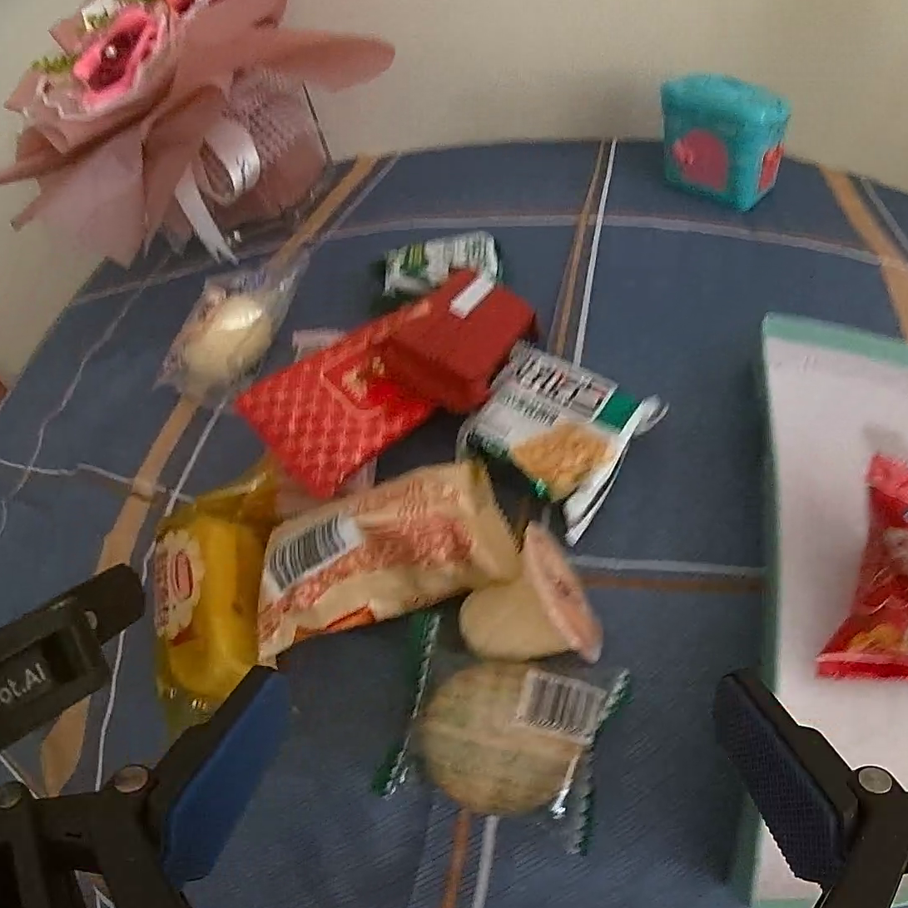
Suppose you stand behind the camera facing the same way. Which shoulder, left or right, is the red snack bag at column 905, row 575 closer to? -> right
Which direction, left or right, would you tug the teal-rimmed tray at column 780, row 583 to get it nearer the middle of the image? -> left
To get the round cookie pack at column 498, row 741 sliding away from the red pack at column 339, row 400, which side of it do I hit, right or left, camera view? -> left
A cursor meant for the round cookie pack at column 498, row 741 was placed on the yellow bread pack at column 206, row 600 by mistake. Which direction, as seen in this photo, corrects it: left or right? -> right
In image coordinates where y increases downward, which object has the smaller y value: the yellow bread pack at column 206, row 600 or the round cookie pack at column 498, row 741? -> the yellow bread pack
Suppose the arm on whichever side of the frame is closer handles the teal box at column 722, row 142. Is that the right-side arm? -> yes
